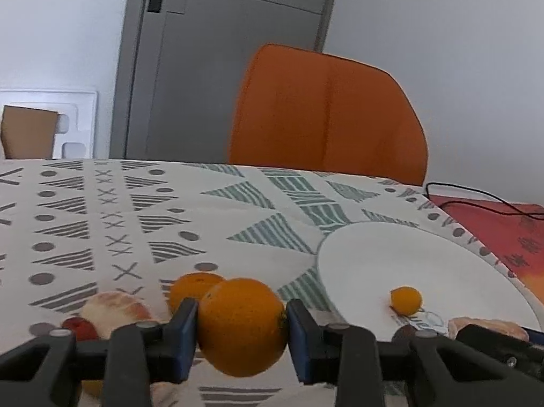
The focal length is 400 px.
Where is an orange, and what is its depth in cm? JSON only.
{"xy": [241, 314], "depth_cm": 12.8}
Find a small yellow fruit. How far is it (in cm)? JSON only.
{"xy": [404, 301], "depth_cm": 29.3}
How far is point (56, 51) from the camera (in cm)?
135.6
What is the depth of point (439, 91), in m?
1.084
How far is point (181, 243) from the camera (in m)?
0.331
